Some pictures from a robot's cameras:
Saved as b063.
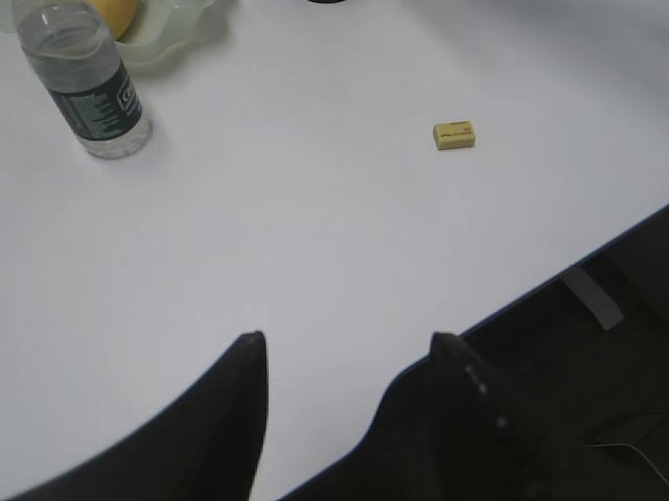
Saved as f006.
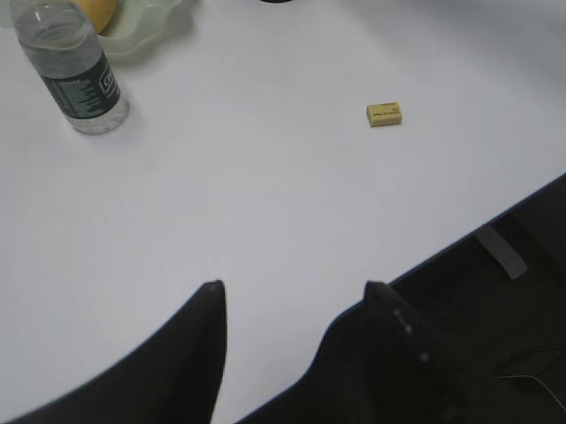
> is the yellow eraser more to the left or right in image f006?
right
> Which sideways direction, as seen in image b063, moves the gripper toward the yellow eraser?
right
